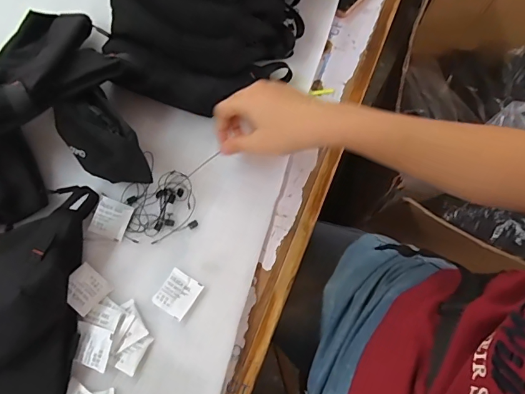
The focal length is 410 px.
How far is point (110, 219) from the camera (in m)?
0.443
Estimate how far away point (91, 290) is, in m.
0.414
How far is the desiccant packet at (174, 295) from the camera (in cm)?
42.2
